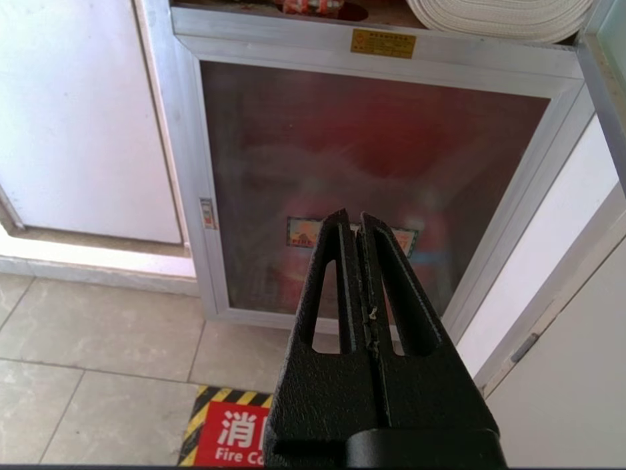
Question: Quick one: depth of the surface at x=517, y=193, in inches? Use a full sentence.
Answer: The camera sees the surface at x=517, y=193 at a depth of 31.9 in.

Question: In terms of depth, which comes first from the camera: the surface at x=333, y=28 or the surface at x=57, y=337? Use a full sentence.
Answer: Depth-wise, of the surface at x=333, y=28 and the surface at x=57, y=337, the nearer is the surface at x=333, y=28.

Question: Find the depth of the surface at x=146, y=388. (Unit: inches) Use a full sentence.
Answer: The camera is separated from the surface at x=146, y=388 by 48.3 in.

Question: How much depth separates the surface at x=583, y=91 from the surface at x=190, y=430, in inches? Use a full sentence.
Answer: The offset in depth of the surface at x=190, y=430 relative to the surface at x=583, y=91 is 19.6 in.

Question: Report the depth value at the surface at x=510, y=355. (Unit: inches) Use a full sentence.
Answer: The surface at x=510, y=355 has a depth from the camera of 36.6 in.

